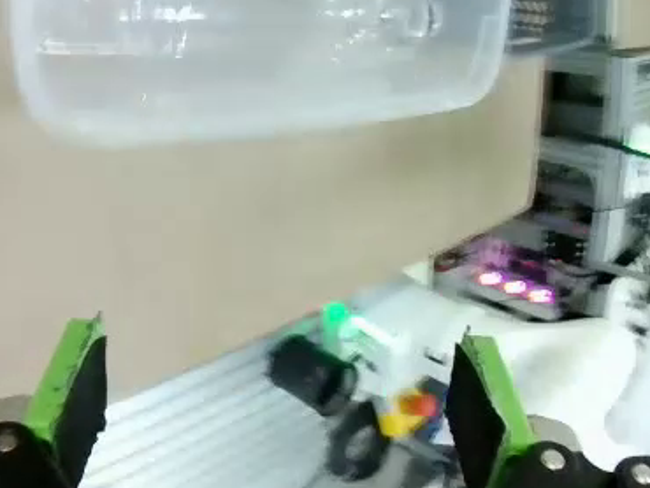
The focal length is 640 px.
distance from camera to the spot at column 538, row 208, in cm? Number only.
199.9

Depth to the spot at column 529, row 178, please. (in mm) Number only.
942

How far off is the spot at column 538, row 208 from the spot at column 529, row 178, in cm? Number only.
112.4

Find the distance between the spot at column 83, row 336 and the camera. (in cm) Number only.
13.5

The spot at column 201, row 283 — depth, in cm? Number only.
56.1

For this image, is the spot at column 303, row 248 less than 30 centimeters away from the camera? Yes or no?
No.

